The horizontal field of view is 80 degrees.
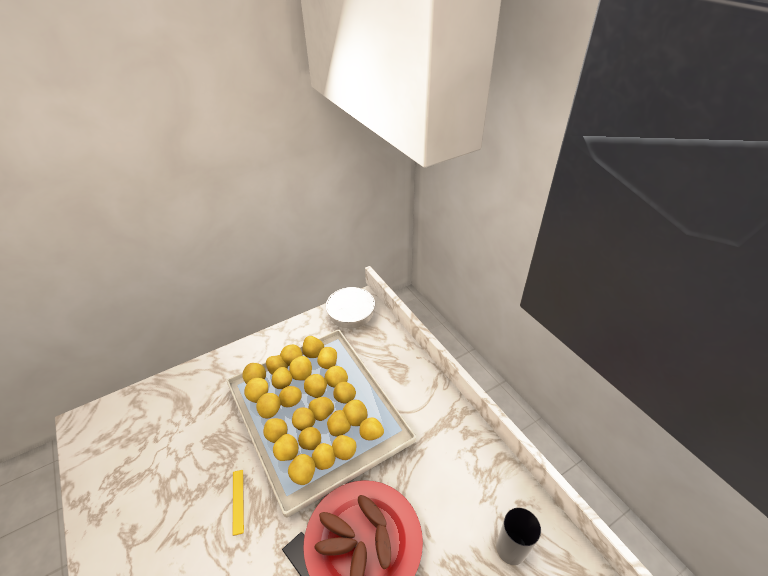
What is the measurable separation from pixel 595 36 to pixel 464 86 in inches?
23.60

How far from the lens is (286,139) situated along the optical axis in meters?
2.282

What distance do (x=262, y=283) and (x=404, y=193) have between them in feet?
3.434

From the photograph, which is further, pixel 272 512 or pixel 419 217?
pixel 419 217

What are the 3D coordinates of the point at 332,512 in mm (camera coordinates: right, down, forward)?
(-163, 711, 1451)

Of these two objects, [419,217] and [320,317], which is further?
[419,217]

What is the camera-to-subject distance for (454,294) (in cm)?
299.1

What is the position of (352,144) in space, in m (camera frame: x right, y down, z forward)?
(-0.172, -0.784, 2.500)

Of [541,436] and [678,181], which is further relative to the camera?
[541,436]

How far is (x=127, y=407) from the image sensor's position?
1.766 metres

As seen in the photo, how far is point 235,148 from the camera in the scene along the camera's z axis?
2.173 meters

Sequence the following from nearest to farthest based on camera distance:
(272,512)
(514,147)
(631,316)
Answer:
1. (631,316)
2. (272,512)
3. (514,147)

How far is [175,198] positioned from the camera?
7.094 ft

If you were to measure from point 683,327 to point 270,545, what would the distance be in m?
1.277

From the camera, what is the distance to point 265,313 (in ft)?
9.482

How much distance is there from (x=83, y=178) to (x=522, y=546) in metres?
2.104

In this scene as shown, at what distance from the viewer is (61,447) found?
5.412 feet

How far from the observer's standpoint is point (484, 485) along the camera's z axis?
1.521 m

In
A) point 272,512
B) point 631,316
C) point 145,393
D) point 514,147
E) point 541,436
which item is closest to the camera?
point 631,316

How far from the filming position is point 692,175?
0.791m

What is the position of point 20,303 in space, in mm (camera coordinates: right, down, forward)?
(-1644, 70, 2071)

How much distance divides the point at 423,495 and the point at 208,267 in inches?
65.18

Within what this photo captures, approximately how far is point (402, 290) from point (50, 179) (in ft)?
7.327
